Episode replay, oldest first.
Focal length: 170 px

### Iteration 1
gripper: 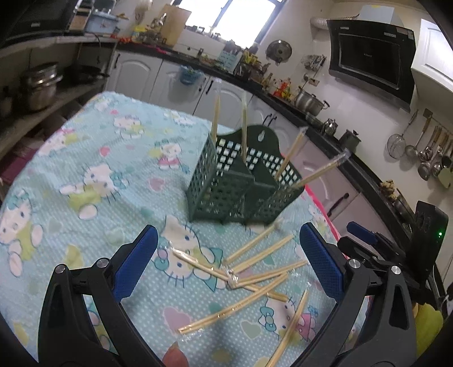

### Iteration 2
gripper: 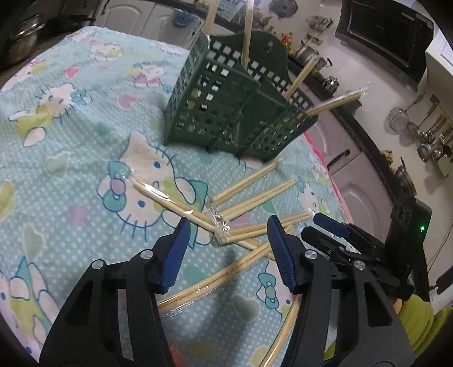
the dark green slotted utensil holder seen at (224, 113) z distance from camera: 174 mm.
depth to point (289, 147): 364 mm.
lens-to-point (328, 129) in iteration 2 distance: 571 mm.
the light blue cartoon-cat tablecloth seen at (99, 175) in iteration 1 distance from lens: 234 mm.
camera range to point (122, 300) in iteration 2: 81 mm.
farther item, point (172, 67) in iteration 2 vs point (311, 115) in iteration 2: Point (172, 67) in iteration 2.
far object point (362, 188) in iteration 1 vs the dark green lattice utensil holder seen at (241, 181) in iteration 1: Point (362, 188) in iteration 1.
